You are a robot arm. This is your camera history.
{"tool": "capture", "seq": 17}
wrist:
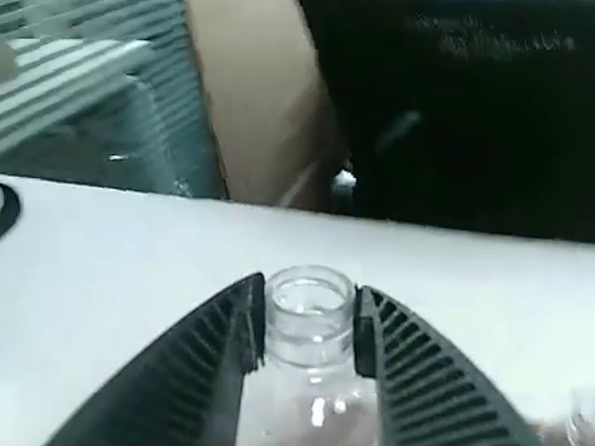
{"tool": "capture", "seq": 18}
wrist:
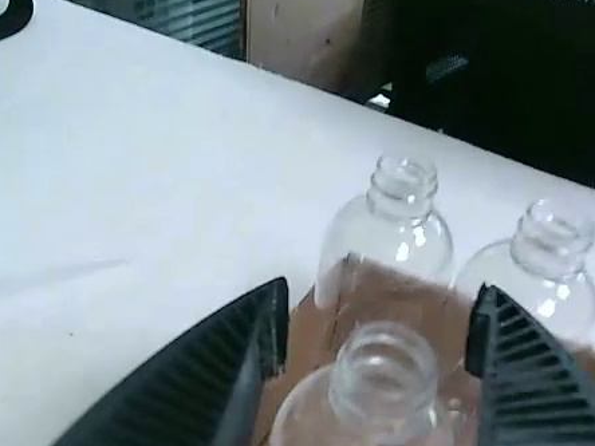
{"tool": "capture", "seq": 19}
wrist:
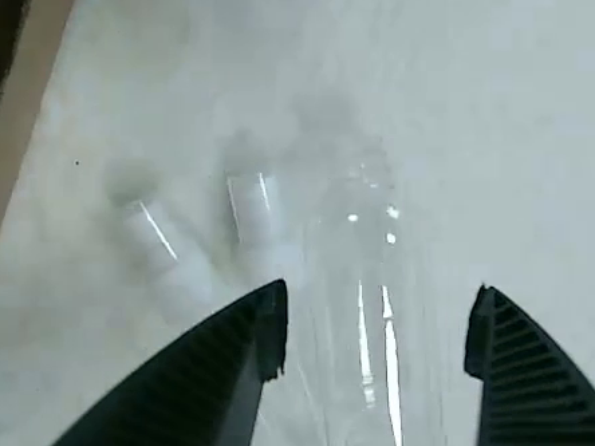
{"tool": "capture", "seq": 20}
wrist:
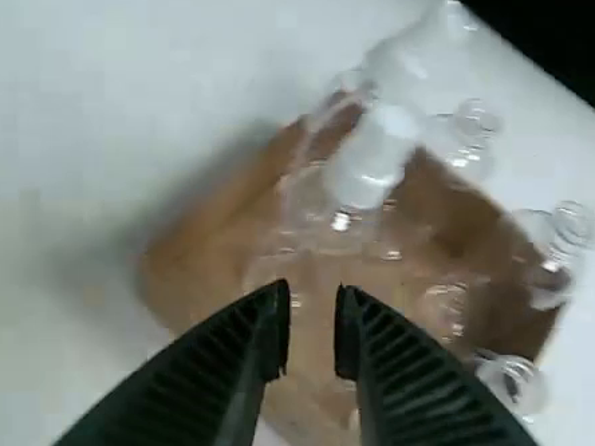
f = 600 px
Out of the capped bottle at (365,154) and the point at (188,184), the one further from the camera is the point at (188,184).
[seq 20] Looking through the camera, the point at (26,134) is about 32.0 centimeters away.
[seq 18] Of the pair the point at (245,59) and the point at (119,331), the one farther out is the point at (245,59).
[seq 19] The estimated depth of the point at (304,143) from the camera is 22.2 centimeters.
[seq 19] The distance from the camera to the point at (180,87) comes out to 21.5 centimeters.
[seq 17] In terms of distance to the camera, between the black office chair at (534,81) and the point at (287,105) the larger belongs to the point at (287,105).
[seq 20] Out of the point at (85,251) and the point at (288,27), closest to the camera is the point at (85,251).
